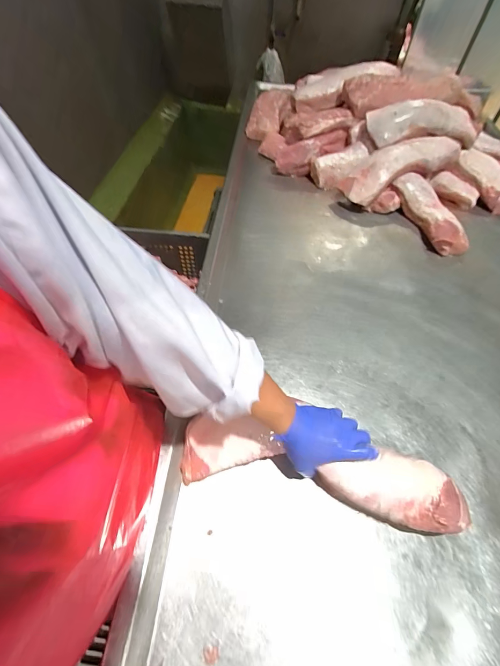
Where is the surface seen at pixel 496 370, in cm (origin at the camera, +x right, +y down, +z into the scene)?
(53.5, 8.2, 65.9)

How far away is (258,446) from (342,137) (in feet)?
3.660

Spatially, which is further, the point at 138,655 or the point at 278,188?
the point at 278,188

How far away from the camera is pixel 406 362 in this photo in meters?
0.656

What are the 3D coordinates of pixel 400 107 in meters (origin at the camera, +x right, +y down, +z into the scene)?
(0.492, -0.738, 0.993)

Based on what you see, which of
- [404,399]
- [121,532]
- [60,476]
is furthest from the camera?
[404,399]

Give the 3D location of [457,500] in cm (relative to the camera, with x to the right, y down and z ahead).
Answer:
(31.1, 25.1, 45.5)

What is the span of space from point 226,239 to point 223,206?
6.60 inches

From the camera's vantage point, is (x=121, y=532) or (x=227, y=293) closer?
(x=121, y=532)

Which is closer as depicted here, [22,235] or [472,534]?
[22,235]

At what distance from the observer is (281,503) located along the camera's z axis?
0.496m

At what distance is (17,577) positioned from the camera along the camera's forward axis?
202mm

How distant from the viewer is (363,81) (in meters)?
1.017

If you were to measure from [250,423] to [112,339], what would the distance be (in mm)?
300

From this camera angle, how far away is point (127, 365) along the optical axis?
297 millimetres

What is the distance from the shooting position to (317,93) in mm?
1110

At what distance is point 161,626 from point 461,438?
0.564 metres

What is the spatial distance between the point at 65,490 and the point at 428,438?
574 mm

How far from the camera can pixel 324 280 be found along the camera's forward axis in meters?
0.794

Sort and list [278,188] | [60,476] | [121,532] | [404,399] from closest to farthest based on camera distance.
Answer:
[60,476] → [121,532] → [404,399] → [278,188]

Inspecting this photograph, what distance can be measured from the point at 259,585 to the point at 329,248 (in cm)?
77.7

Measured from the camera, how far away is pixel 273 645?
0.391m

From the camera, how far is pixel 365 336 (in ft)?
2.271
